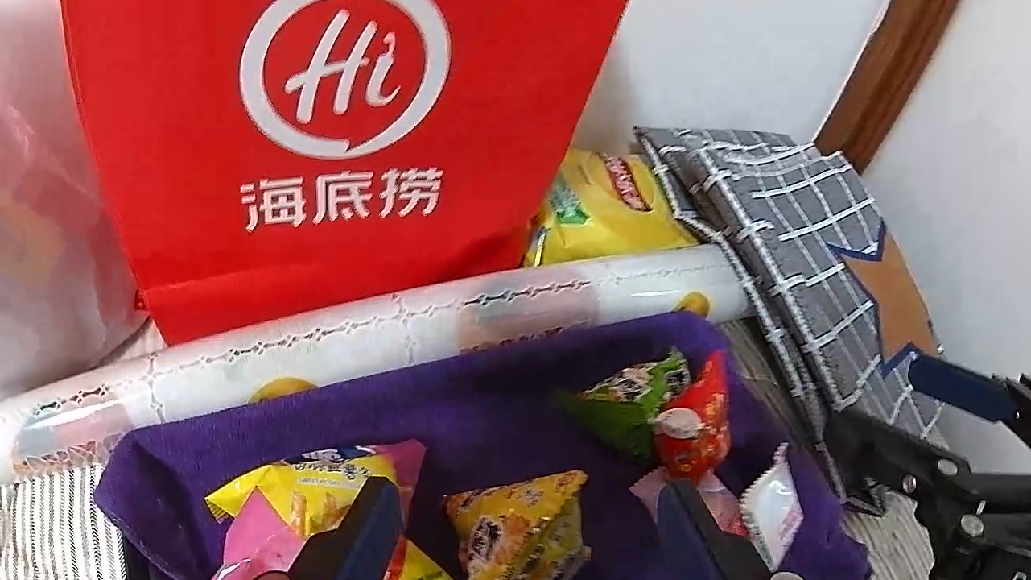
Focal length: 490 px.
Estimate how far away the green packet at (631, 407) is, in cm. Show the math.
Physical size: about 4.7 cm
Edge pixels: (618, 371), (652, 459)
Size in pixels = sqrt((652 - 618)^2 + (459 - 371)^2) = 94 px
Distance = focal length * physical size / size in pixels = 490 * 4.7 / 94 = 24.5 cm
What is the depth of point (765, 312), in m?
0.317
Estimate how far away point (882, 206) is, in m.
0.485
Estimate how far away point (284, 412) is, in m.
0.198
